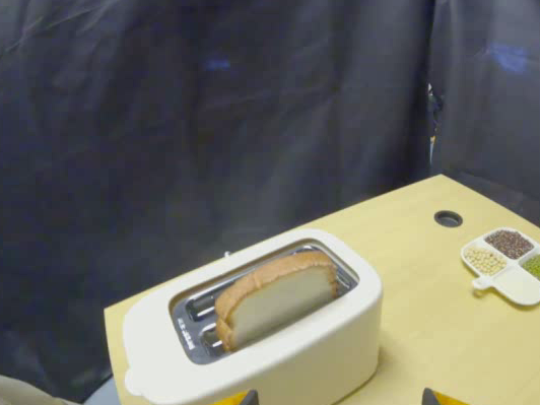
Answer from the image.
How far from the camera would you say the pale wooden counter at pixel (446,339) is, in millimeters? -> approx. 324 mm
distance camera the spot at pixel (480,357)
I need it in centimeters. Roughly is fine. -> approx. 29 cm
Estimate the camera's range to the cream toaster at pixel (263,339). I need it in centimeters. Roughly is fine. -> approx. 20 cm
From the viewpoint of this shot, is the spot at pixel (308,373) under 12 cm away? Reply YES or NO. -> NO
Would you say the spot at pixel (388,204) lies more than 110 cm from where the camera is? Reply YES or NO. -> NO
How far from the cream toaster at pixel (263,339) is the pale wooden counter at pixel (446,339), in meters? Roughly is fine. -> approx. 0.26 m
